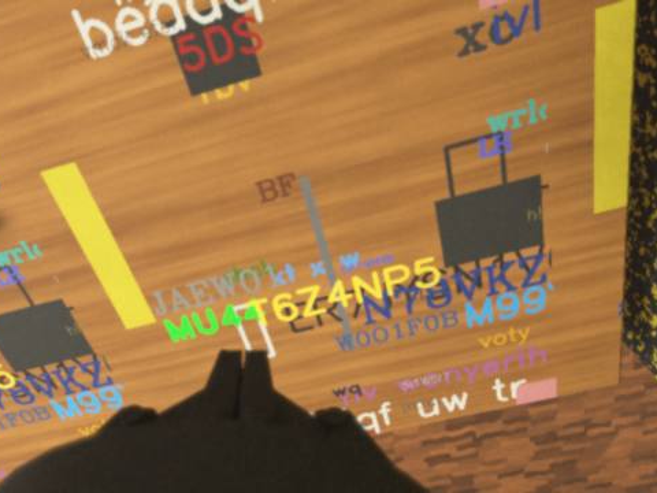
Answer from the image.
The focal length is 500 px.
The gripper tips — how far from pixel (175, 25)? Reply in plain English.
Looks like 132 millimetres.
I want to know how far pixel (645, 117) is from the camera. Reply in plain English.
Estimated at 233 millimetres.
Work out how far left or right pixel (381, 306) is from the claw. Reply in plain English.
Approximately 56 millimetres right.
